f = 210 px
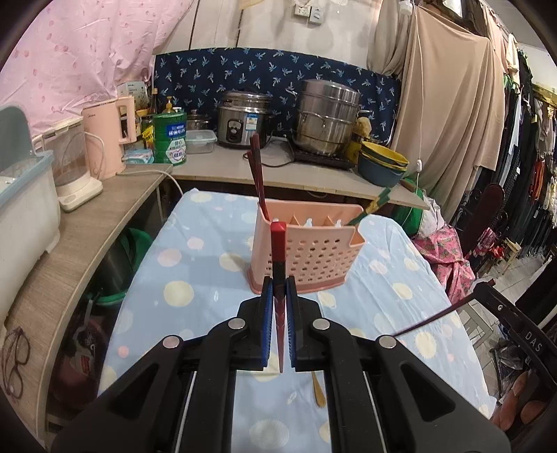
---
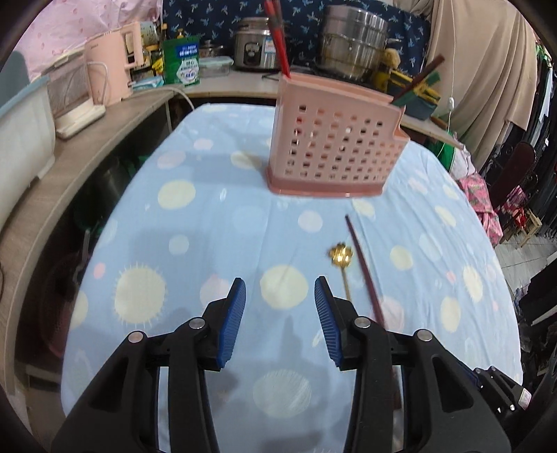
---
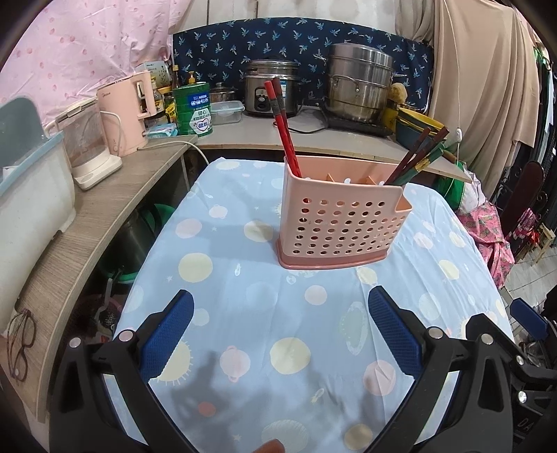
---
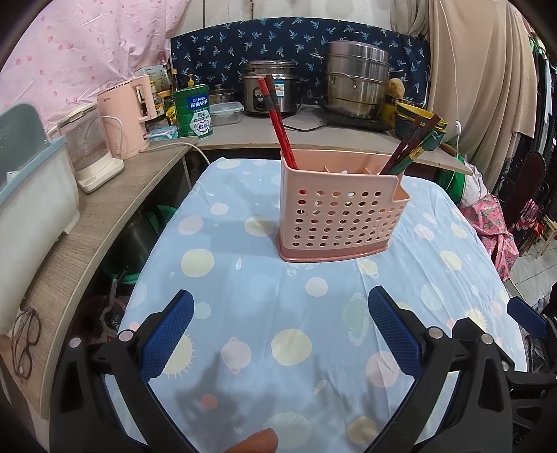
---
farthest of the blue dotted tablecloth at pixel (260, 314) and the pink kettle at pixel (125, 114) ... the pink kettle
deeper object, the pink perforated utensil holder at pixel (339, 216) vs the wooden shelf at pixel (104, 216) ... the wooden shelf
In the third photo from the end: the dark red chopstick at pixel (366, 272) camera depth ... 22.1 centimetres
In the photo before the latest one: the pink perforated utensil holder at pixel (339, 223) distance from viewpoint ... 25.3 centimetres
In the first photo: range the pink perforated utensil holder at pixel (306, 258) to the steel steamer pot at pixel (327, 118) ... 67.0 centimetres
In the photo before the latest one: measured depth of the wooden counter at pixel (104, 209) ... 31.7 centimetres
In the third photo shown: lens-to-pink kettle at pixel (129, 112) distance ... 44.5 centimetres
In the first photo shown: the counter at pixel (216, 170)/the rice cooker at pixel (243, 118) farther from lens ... the rice cooker
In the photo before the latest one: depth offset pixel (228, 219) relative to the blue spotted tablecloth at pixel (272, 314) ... 11.6 centimetres
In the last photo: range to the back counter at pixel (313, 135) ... 67.1 centimetres
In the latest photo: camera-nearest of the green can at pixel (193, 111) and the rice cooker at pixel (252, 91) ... the green can
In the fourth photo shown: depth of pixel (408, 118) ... 62.8 centimetres
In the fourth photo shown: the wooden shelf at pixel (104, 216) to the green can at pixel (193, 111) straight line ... 45.1 centimetres
